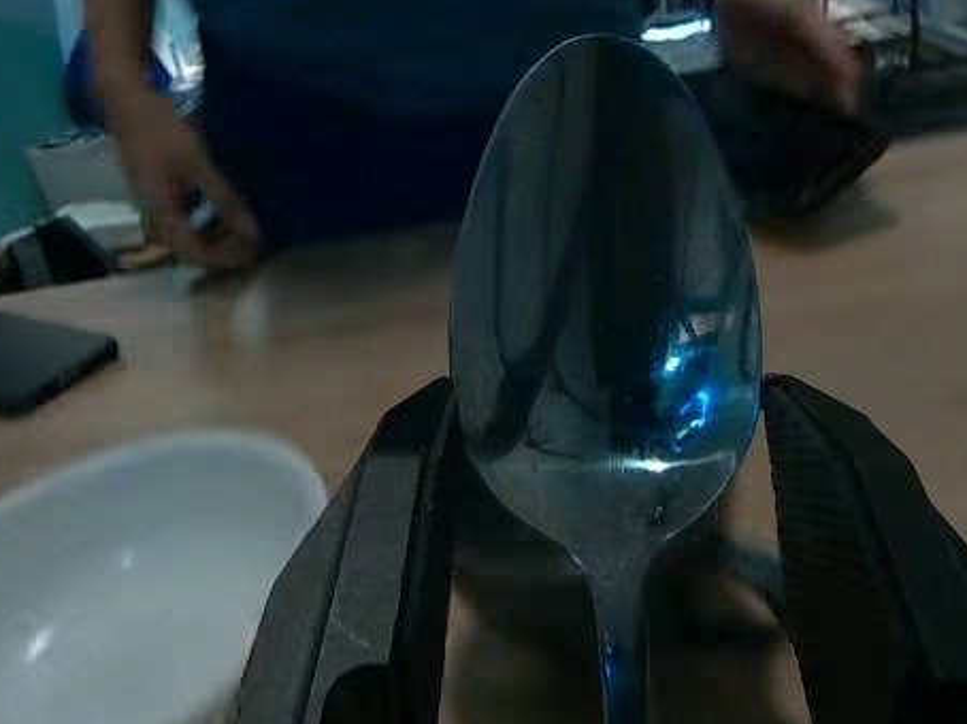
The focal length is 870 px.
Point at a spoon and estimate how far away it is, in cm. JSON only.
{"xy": [578, 367], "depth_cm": 10.7}
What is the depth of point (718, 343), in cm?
11.0
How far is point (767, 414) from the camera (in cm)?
10.8
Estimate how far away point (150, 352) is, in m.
0.477
